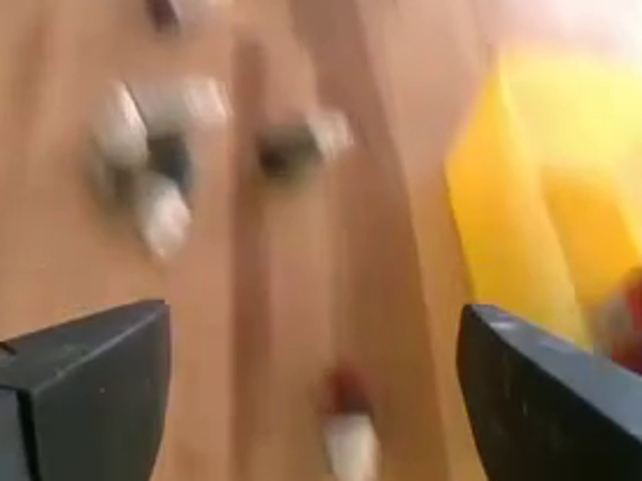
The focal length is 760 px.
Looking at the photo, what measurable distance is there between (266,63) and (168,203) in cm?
11.7

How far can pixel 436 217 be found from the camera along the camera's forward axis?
0.366 metres

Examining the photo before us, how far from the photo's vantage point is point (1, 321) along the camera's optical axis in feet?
0.860

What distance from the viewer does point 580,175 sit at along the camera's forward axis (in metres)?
0.417

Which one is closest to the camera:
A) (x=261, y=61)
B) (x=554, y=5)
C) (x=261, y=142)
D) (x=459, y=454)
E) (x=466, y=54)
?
(x=459, y=454)

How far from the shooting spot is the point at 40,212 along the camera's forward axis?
0.951ft

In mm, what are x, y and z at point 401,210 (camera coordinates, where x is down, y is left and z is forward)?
(-15, -37, 360)

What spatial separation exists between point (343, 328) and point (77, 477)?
247mm

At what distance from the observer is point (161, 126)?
0.323 meters

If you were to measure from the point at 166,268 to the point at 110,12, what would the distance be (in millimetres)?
145

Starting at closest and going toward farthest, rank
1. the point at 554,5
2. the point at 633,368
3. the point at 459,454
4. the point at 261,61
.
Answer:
the point at 633,368 → the point at 459,454 → the point at 261,61 → the point at 554,5

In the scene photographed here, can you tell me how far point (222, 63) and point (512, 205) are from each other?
15.5 centimetres

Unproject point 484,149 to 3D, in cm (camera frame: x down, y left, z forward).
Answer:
(-4.2, -7.4, 34.9)

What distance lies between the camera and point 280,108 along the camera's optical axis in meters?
0.367

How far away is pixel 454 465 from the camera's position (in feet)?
0.986

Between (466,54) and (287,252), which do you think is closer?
(287,252)

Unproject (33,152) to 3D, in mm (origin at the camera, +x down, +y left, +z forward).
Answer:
(-37, 120, 303)

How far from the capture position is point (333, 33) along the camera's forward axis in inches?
16.19

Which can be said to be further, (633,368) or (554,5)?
(554,5)

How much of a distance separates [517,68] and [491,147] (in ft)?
0.131

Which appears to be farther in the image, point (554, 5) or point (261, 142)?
point (554, 5)

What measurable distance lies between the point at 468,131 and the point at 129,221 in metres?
0.167

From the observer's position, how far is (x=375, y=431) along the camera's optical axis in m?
0.296
